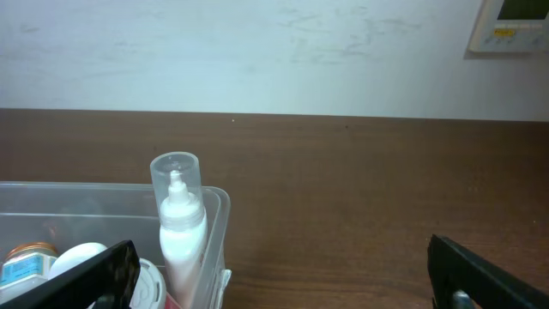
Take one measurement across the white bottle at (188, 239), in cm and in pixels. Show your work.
Physical span ≈ 3.0 cm
Edges: (159, 239), (206, 239)
Apparent span = 206 - 159 = 47 px
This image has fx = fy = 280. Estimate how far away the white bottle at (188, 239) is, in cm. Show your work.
Depth = focal length · physical span / apparent span = 280 · 3.0 / 47 = 17.9 cm
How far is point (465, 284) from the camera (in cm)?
7.1
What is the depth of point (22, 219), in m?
0.259
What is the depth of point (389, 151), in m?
0.486
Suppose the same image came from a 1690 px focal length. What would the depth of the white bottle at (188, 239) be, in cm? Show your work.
Depth = focal length · physical span / apparent span = 1690 · 3.0 / 47 = 107.9 cm
